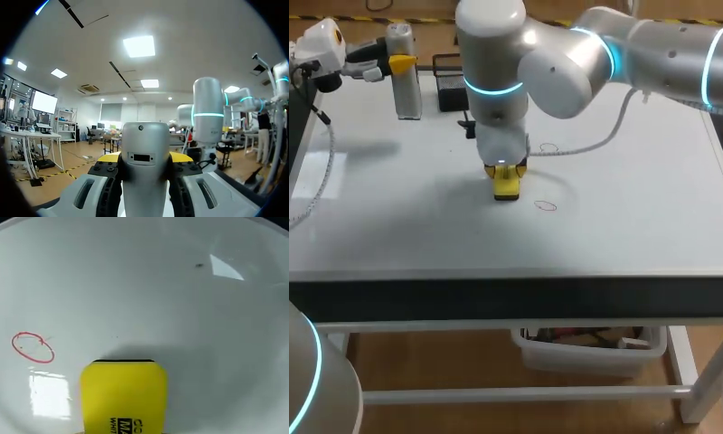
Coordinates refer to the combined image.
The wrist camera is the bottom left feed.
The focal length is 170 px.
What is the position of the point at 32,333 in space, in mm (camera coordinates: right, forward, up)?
(-90, 120, -3)

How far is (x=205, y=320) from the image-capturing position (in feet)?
0.43

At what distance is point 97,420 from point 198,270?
0.432 ft

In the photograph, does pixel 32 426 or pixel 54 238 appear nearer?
pixel 32 426

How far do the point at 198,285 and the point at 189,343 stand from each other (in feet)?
0.15

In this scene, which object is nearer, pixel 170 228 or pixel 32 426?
pixel 32 426

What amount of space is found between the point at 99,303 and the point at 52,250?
0.07m

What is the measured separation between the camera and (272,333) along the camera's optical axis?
5.25 inches

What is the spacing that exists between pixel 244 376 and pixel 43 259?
20.0 centimetres

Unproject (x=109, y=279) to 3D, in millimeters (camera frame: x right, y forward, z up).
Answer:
(-26, 130, 36)

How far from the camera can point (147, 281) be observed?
13.1 centimetres

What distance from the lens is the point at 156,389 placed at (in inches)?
3.35

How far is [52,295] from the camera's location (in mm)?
126

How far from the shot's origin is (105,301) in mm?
127

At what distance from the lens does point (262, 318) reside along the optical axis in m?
0.13

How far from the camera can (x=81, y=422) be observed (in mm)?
113
